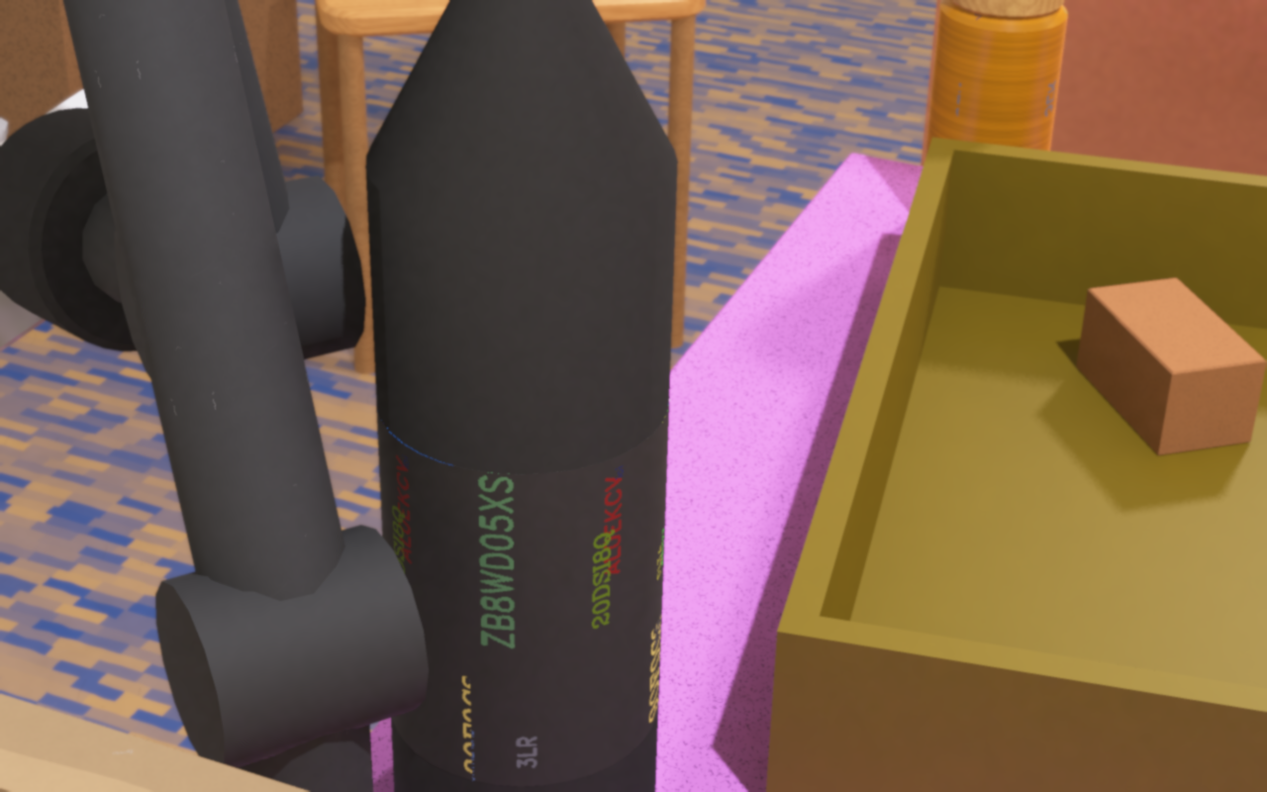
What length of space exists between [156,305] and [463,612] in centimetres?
13.8

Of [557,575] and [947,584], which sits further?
[947,584]

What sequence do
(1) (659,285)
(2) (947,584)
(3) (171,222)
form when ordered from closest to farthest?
(3) (171,222) → (1) (659,285) → (2) (947,584)

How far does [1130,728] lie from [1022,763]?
0.04m

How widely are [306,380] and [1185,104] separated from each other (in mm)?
856

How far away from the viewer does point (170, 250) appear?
0.56 meters

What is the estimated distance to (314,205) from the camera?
0.63 meters

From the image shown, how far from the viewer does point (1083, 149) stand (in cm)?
134.3

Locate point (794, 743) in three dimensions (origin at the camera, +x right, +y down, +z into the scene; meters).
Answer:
(0.052, 0.113, 0.702)

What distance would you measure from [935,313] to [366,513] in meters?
1.40

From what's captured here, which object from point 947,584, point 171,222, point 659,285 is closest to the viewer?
point 171,222

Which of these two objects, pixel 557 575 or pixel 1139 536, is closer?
pixel 557 575

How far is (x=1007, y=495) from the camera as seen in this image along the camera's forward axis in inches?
34.77

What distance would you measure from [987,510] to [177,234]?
42.1 centimetres

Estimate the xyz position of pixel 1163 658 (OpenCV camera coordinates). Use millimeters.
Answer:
(195, 97, 791)

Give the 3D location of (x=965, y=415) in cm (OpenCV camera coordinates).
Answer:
(14.5, 0.8, 93.7)

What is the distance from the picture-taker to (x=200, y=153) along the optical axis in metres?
0.55

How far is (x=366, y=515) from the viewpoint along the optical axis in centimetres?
233.6

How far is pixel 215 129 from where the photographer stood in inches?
21.91

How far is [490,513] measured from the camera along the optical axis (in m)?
0.62

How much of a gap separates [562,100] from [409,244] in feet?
0.19

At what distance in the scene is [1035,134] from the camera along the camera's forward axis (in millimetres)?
1054
